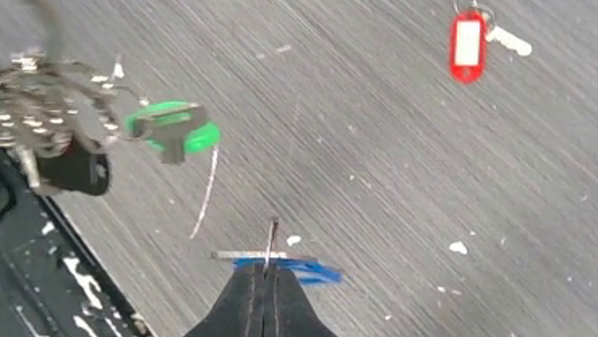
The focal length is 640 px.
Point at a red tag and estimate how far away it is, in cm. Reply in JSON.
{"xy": [467, 57], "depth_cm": 42.4}
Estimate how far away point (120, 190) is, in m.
0.464
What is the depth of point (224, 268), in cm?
43.6
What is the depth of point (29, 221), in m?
0.474
